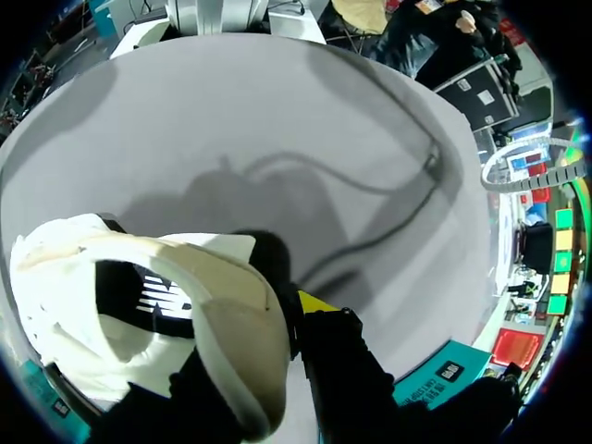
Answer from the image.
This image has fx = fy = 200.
### I need to know: is the spot at pixel (228, 81) over 100 millimetres from the camera? Return a boolean.
True

### Where along the depth axis is the spot at pixel (302, 212), counting from the camera? (Unit: mm) Roughly is fine.
Roughly 197 millimetres

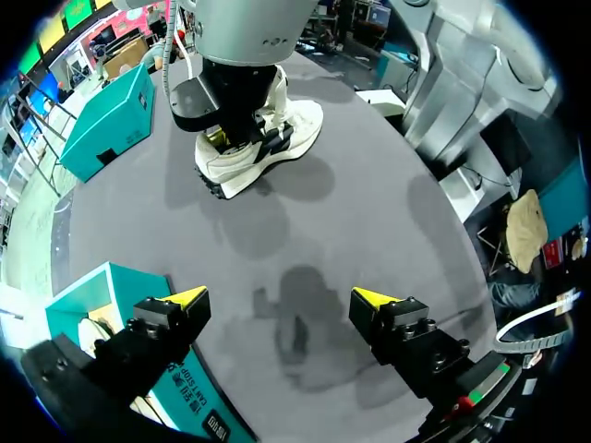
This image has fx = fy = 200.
### I need to know: is the shoe at pixel (268, 147) over 200 millimetres from the camera? Return a boolean.
True

### Where along the depth axis is the spot at pixel (316, 312), counting from the camera? (Unit: mm) Roughly is fine.
Roughly 276 millimetres

